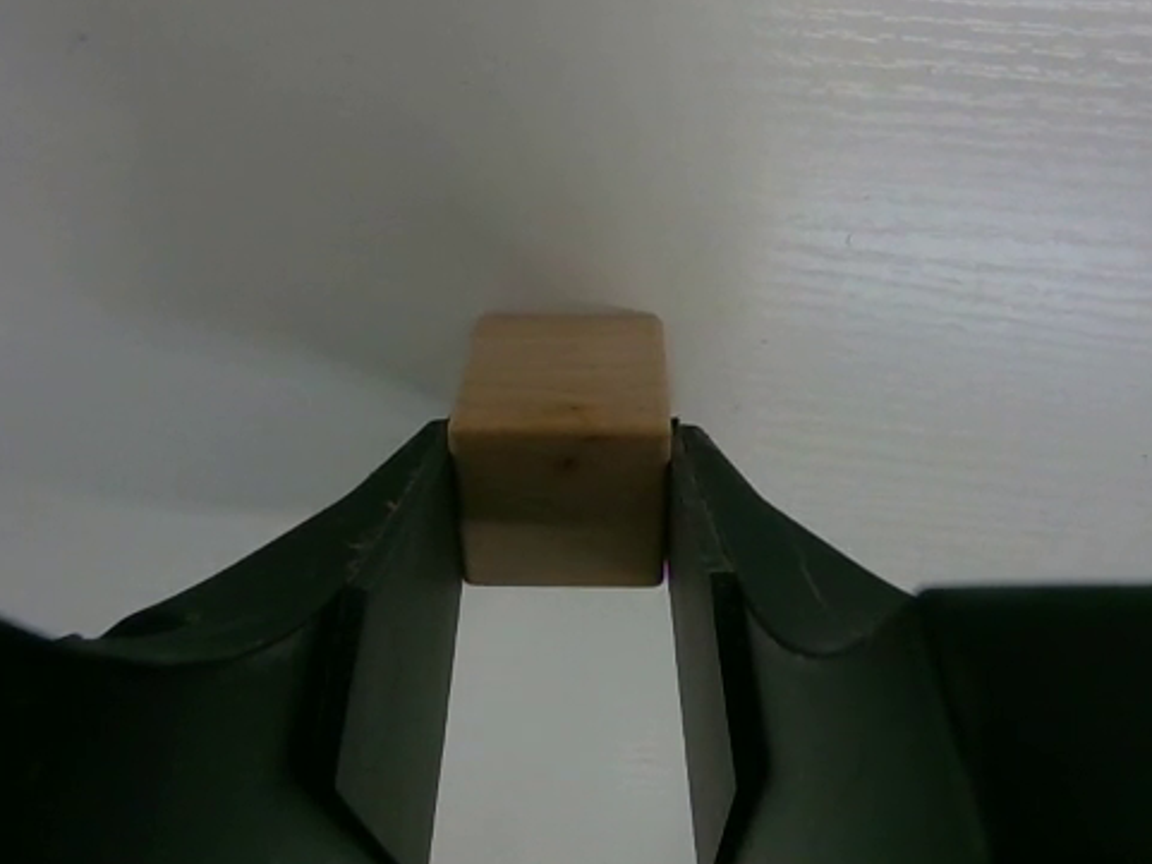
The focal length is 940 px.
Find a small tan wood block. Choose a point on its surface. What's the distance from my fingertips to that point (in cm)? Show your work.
Where the fingertips would meet: at (564, 438), depth ≈ 14.9 cm
Small tan wood block: at (561, 446), depth ≈ 12.3 cm
Forward = object depth − fingertip depth = 12.3 − 14.9 = -2.6 cm
Right of the fingertips ≈ 0.1 cm
Down from the fingertips ≈ -0.2 cm
Straight-line distance = √(forward² + right² + down²) = √((-2.6)² + 0.1² + (-0.2)²) = 2.6 cm
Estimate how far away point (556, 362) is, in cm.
13.6
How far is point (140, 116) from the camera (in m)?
0.131
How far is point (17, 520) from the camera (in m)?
0.177
